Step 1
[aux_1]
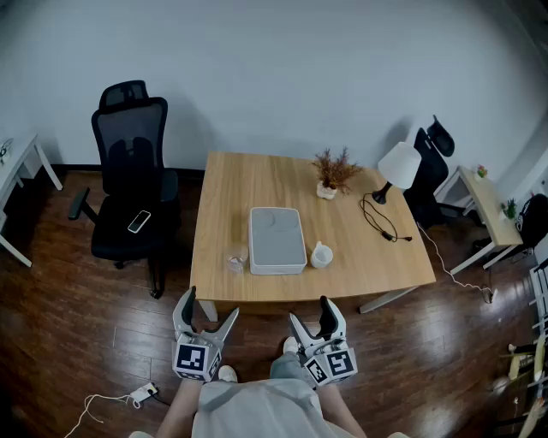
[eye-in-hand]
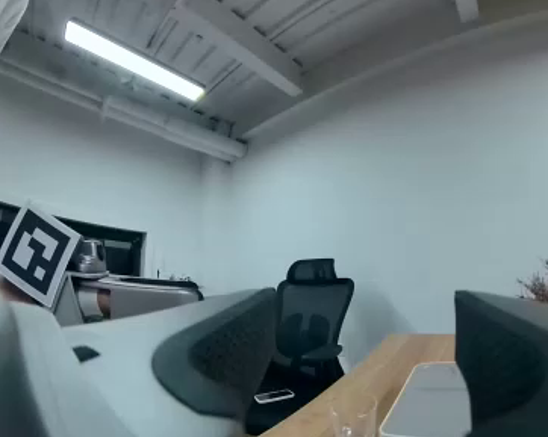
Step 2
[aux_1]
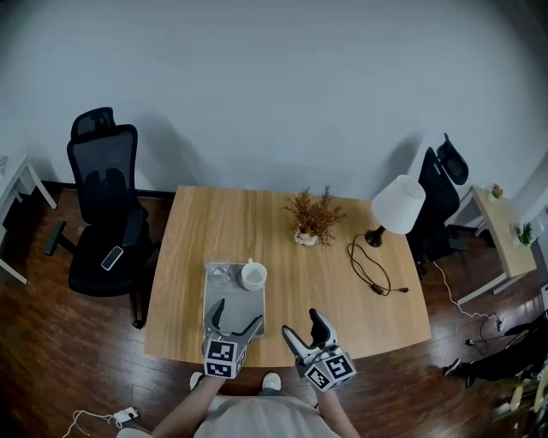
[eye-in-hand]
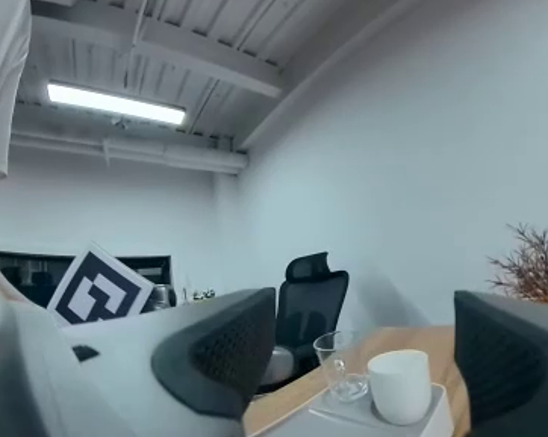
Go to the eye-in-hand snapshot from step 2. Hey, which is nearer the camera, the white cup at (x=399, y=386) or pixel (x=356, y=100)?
the white cup at (x=399, y=386)

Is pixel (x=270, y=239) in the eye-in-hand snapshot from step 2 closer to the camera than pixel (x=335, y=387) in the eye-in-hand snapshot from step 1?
no

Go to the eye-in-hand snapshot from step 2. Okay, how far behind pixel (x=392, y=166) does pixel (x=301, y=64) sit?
approx. 591 mm

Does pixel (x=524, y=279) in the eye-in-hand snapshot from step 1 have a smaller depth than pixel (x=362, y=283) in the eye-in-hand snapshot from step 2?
yes

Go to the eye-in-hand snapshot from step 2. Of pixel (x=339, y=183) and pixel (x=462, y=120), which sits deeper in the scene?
pixel (x=339, y=183)

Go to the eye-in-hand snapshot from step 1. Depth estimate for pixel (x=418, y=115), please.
approx. 1222 mm

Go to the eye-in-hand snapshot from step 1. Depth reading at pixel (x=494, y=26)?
approx. 688 mm

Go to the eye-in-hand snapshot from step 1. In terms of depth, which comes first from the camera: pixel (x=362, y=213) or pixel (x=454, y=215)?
pixel (x=454, y=215)

